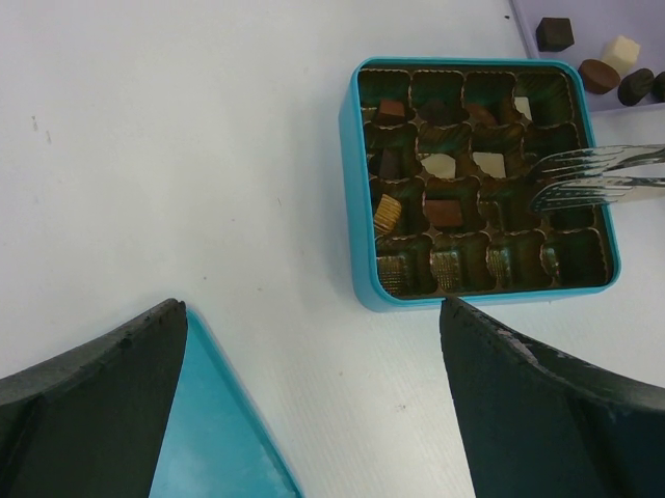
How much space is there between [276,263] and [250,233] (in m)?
0.030

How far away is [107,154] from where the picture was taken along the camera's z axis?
343mm

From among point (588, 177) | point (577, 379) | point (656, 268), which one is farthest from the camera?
point (656, 268)

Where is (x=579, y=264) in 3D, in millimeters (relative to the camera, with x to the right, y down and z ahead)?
(184, 11, 340)

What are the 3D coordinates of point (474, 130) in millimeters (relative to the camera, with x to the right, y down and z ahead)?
(109, -92, 349)

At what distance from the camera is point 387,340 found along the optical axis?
13.58 inches

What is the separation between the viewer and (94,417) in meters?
0.084

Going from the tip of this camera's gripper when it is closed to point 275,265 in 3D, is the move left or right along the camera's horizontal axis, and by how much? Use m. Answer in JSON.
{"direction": "left", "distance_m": 0.037}

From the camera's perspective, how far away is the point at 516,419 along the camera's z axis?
0.304 ft

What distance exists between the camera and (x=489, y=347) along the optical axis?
0.347 ft

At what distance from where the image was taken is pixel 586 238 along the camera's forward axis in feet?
1.107

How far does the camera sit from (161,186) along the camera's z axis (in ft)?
1.128

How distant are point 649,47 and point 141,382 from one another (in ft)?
1.768

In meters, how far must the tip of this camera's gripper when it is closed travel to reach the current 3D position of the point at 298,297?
0.194

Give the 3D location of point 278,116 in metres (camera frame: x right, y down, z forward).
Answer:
(-0.045, -0.110, 0.372)

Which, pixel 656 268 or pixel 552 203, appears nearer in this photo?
pixel 552 203

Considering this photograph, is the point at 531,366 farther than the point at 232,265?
No

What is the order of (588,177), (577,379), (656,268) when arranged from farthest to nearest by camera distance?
1. (656,268)
2. (588,177)
3. (577,379)

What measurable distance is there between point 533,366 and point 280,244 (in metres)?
0.273

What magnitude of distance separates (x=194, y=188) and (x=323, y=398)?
0.618ft

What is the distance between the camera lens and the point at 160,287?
0.327 metres

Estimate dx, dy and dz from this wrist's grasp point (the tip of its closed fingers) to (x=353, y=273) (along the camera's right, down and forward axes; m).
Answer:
(0.023, 0.000, 0.196)

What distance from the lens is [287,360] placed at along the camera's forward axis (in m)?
0.330

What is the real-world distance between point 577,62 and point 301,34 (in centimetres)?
25.9

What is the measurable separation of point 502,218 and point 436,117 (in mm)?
95

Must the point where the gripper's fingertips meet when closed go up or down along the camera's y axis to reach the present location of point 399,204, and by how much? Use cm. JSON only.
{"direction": "up", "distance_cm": 5.2}
